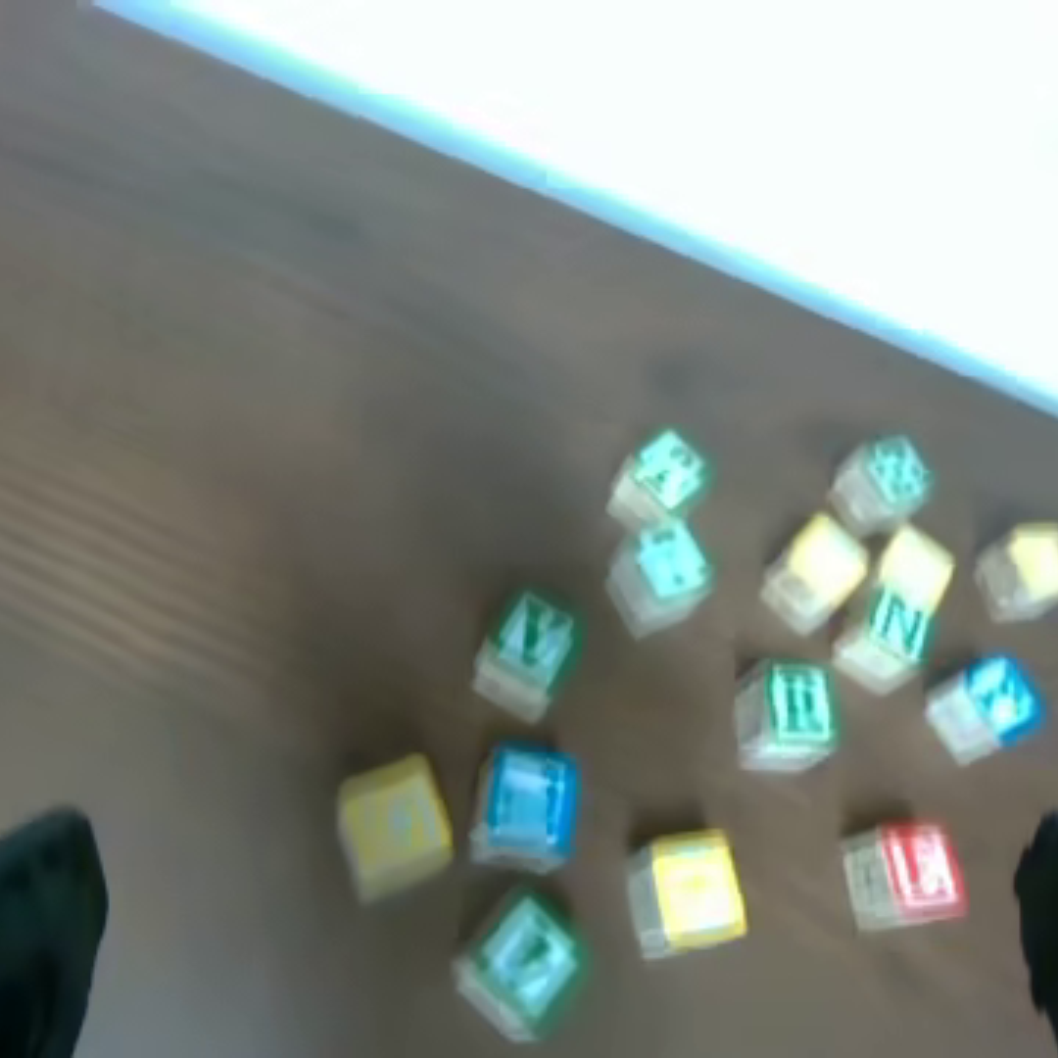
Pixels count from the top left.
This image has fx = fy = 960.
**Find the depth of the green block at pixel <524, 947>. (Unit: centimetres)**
30.8

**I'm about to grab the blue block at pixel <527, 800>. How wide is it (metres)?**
0.035

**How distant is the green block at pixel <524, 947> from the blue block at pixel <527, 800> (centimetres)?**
4.7

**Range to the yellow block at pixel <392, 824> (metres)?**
0.317

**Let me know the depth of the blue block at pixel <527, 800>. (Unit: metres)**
0.331

